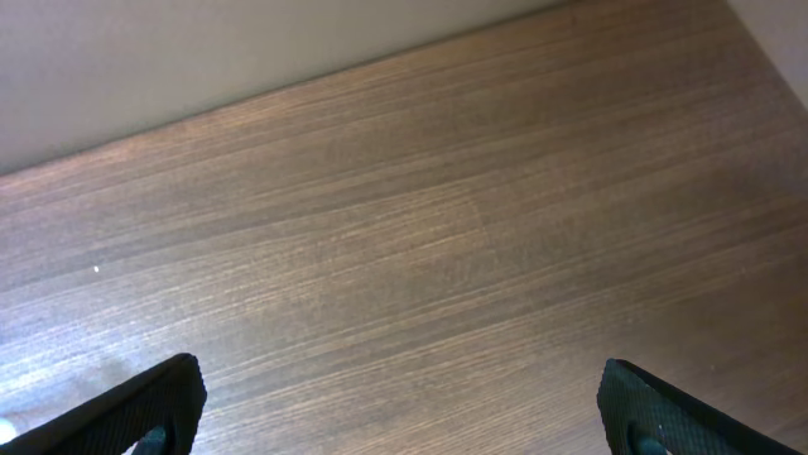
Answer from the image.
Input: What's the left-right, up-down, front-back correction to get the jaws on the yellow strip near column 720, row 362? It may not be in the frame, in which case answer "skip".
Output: skip
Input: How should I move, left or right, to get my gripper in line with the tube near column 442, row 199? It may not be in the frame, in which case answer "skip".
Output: skip
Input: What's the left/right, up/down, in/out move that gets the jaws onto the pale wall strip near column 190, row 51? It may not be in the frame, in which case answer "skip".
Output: 15.9 cm left, 6.4 cm up and 25.8 cm forward.
